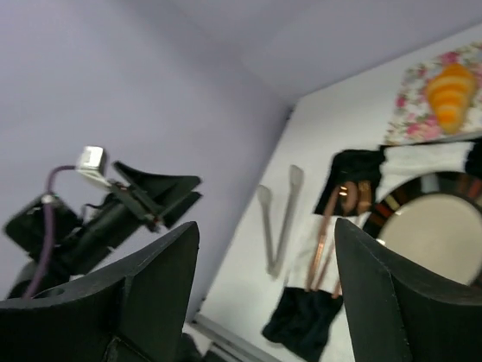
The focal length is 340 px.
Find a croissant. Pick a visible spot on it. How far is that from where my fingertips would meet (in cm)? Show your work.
Where the fingertips would meet: at (266, 229), depth ~ 14.9 cm
Croissant: at (450, 92), depth ~ 54.8 cm
Forward = object depth - fingertip depth = 54.8 - 14.9 = 39.9 cm
Right of the fingertips ~ 28.4 cm
Down from the fingertips ~ -17.1 cm
Distance = sqrt(forward**2 + right**2 + down**2) = sqrt(39.9**2 + 28.4**2 + (-17.1)**2) = 51.9 cm
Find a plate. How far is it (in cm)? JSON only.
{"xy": [444, 219], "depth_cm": 46.5}
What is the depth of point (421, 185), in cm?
51.2
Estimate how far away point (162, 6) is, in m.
0.910
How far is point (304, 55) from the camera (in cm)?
92.1
